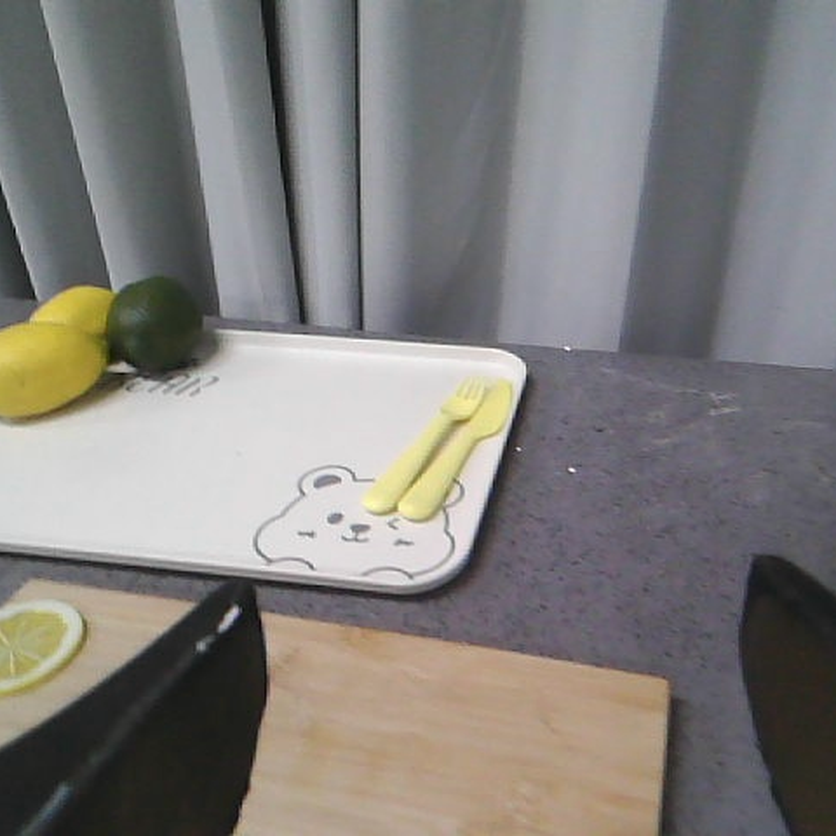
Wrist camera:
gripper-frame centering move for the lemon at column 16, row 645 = 0.226 metres left; 0.178 metres down
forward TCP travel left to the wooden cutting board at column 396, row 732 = 0.192 metres
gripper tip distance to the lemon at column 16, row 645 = 0.373 metres
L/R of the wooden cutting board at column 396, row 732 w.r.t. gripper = Left
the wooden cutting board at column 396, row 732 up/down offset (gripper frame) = 0.188 metres down
